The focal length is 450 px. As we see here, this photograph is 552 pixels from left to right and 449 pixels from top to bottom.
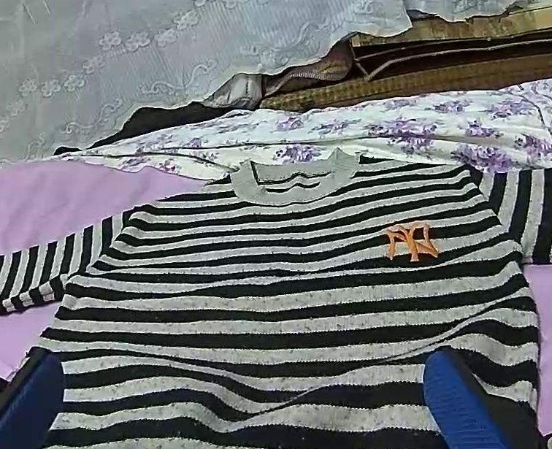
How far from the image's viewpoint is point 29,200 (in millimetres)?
717

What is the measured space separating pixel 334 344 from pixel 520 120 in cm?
38.3

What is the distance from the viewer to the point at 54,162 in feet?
2.67

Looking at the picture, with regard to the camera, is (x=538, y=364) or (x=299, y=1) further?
(x=299, y=1)

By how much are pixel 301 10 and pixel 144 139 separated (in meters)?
0.37

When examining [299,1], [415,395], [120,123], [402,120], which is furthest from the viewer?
[120,123]

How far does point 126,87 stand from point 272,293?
0.68 meters

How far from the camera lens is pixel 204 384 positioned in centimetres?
27.8

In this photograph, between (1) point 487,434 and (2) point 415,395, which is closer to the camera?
(1) point 487,434

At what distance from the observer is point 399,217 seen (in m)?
0.43

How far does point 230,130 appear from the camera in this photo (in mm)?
701

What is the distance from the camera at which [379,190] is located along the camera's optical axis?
1.575 ft

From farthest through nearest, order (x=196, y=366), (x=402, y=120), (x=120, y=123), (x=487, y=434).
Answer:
(x=120, y=123)
(x=402, y=120)
(x=196, y=366)
(x=487, y=434)

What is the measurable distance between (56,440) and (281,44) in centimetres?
71.0

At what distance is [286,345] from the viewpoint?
0.32 m

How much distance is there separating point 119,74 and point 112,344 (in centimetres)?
67.8

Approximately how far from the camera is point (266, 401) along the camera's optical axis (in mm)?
273

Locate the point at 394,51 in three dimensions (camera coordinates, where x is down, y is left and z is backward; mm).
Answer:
(-309, -216, -748)

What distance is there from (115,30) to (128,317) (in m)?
0.66

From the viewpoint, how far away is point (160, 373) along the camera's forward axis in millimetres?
297

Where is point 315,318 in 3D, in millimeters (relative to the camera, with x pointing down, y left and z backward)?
(72, -31, -337)

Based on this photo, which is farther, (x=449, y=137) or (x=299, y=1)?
(x=299, y=1)

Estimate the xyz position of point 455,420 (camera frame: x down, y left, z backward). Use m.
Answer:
(0.048, -0.044, -0.096)
